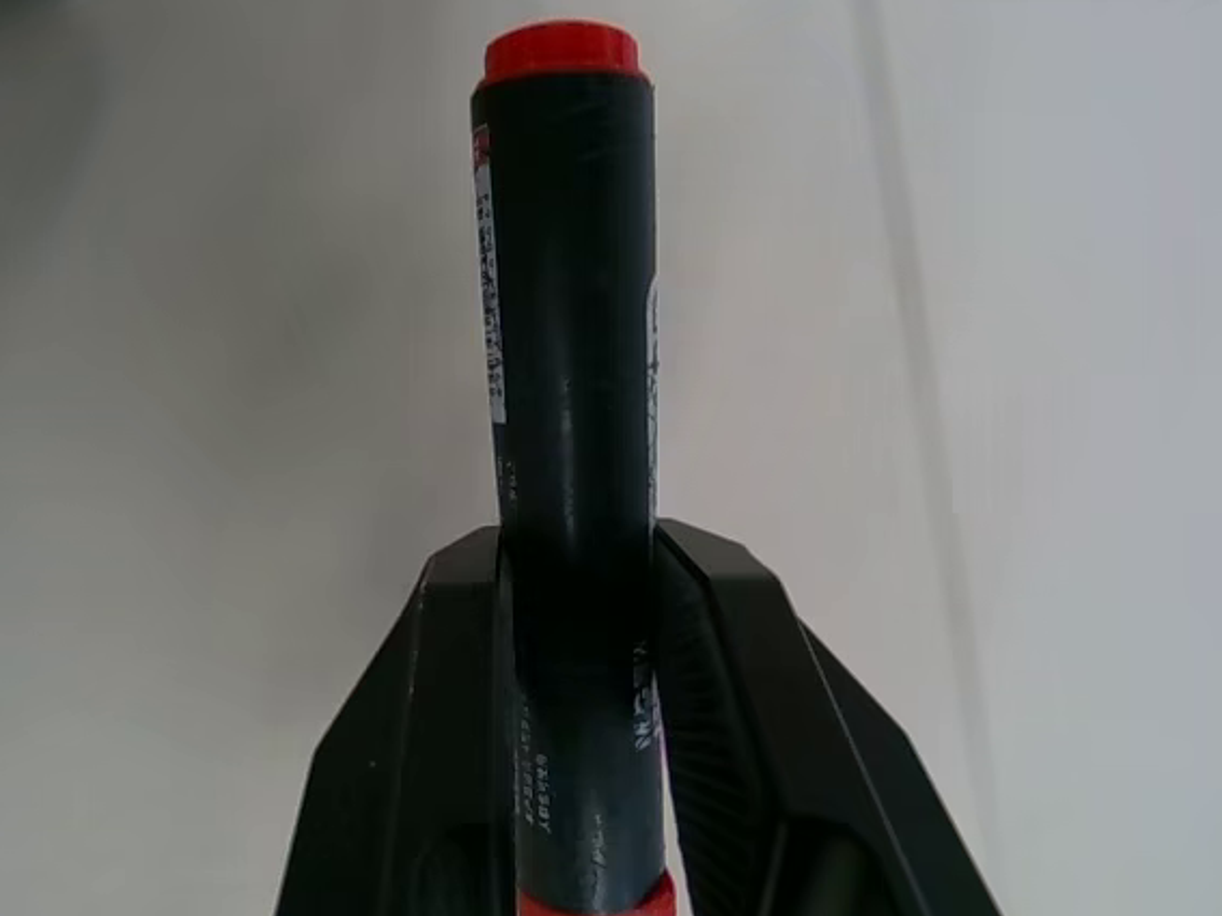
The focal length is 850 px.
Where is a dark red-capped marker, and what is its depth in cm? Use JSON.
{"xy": [565, 95], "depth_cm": 7.6}
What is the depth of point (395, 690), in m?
0.067
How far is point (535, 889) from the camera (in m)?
0.097
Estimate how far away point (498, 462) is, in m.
0.091
